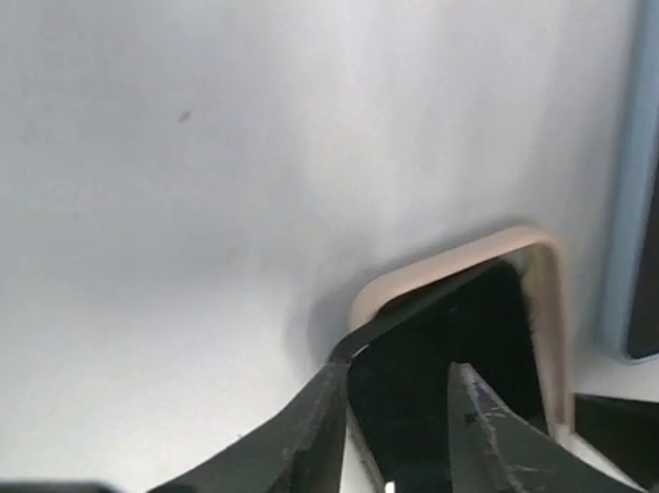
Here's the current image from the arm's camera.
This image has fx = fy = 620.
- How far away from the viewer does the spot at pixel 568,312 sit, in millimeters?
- The camera is 221 mm from the spot at pixel 568,312.
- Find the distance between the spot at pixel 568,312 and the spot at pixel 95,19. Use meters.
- Straight line: 0.175 m.
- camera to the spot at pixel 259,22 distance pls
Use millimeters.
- About 154 mm.
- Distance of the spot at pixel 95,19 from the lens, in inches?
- 5.6 in, roughly.
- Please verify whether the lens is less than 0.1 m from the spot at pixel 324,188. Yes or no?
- no
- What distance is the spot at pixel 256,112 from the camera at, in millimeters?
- It's 161 mm away.
